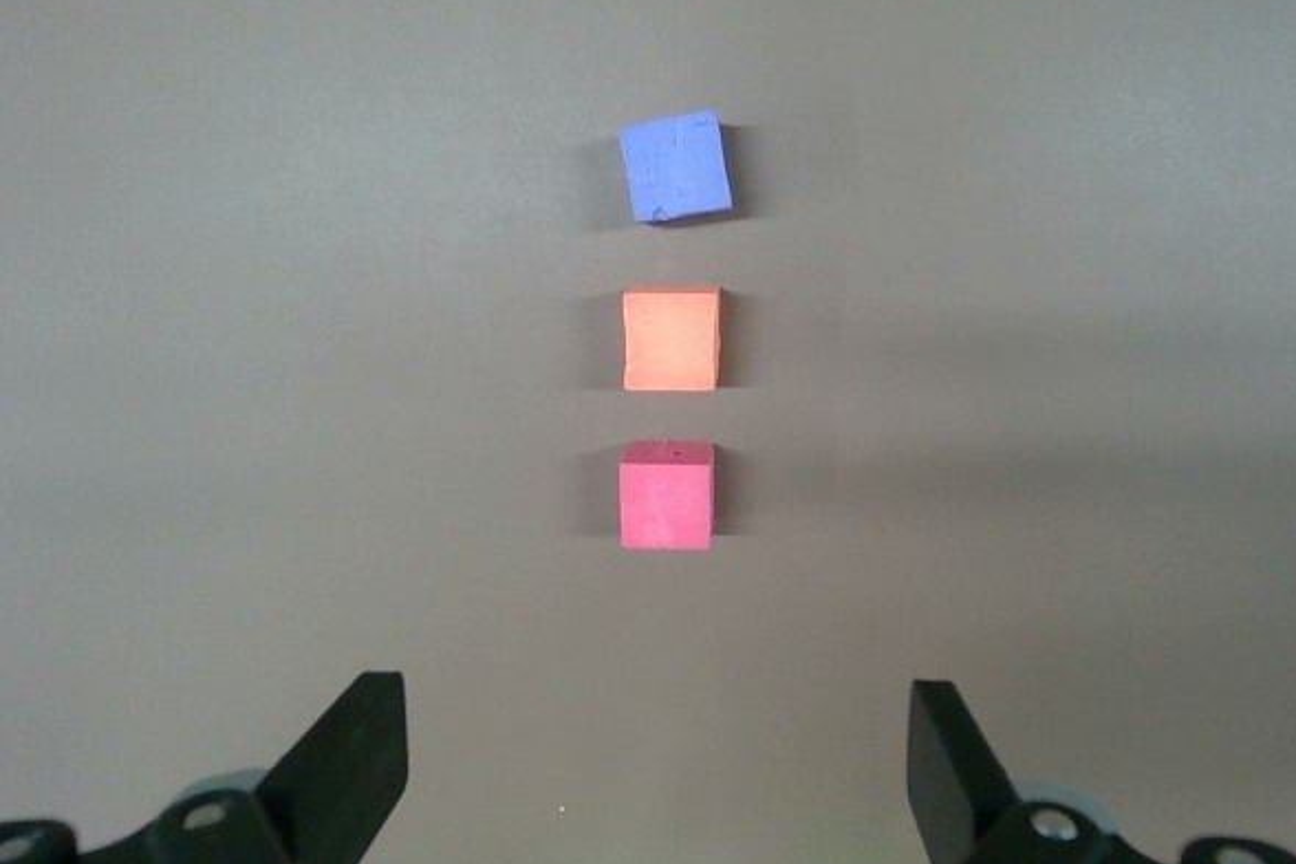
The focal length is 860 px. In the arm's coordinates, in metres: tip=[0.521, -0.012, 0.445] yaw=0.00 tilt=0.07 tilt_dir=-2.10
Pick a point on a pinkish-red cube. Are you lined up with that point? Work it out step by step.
Pinkish-red cube: at (664, 474)
Going straight down, the gripper lands at: (722, 397)
Offset right in the picture ≈ -0.037 m
Offset up in the picture ≈ -0.043 m
Picture right, in the arm's axes = (cos(yaw), sin(yaw)) = (cos(0.00), sin(0.00)) = (1.000, 0.000)
Picture up, in the arm's axes = (-sin(yaw), cos(yaw)) = (0.000, 1.000)
Move = offset right × picture right + offset up × picture up = -0.037 × (1.000, 0.000) + (-0.043) × (0.000, 1.000) = (-0.037, -0.043) m
Target = tip + move = (0.521, -0.012) + (-0.037, -0.043) = (0.484, -0.055) m
Distance to move = √((-0.037)² + (-0.043)²) = 0.057 m
Lined up (within 0.02 m)? 0.057 ≥ 0.02, so no
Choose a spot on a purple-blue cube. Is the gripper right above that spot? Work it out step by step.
Purple-blue cube: at (673, 155)
Going straight down, the gripper lands at: (722, 397)
Offset right in the picture ≈ -0.026 m
Offset up in the picture ≈ 0.159 m
Picture right, in the arm's axes = (cos(yaw), sin(yaw)) = (cos(0.00), sin(0.00)) = (1.000, 0.000)
Picture up, in the arm's axes = (-sin(yaw), cos(yaw)) = (0.000, 1.000)
Move = offset right × picture right + offset up × picture up = -0.026 × (1.000, 0.000) + 0.159 × (0.000, 1.000) = (-0.026, 0.159) m
Target = tip + move = (0.521, -0.012) + (-0.026, 0.159) = (0.495, 0.147) m
Distance to move = √((-0.026)² + 0.159²) = 0.161 m
Lined up (within 0.02 m)? 0.161 ≥ 0.02, so no
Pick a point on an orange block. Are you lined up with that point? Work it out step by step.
Orange block: at (673, 320)
Going straight down, the gripper lands at: (722, 397)
Offset right in the picture ≈ -0.029 m
Offset up in the picture ≈ 0.058 m
Picture right, in the arm's axes = (cos(yaw), sin(yaw)) = (cos(0.00), sin(0.00)) = (1.000, 0.000)
Picture up, in the arm's axes = (-sin(yaw), cos(yaw)) = (0.000, 1.000)
Move = offset right × picture right + offset up × picture up = -0.029 × (1.000, 0.000) + 0.058 × (0.000, 1.000) = (-0.029, 0.058) m
Target = tip + move = (0.521, -0.012) + (-0.029, 0.058) = (0.492, 0.046) m
Distance to move = √((-0.029)² + 0.058²) = 0.065 m
Lined up (within 0.02 m)? 0.065 ≥ 0.02, so no
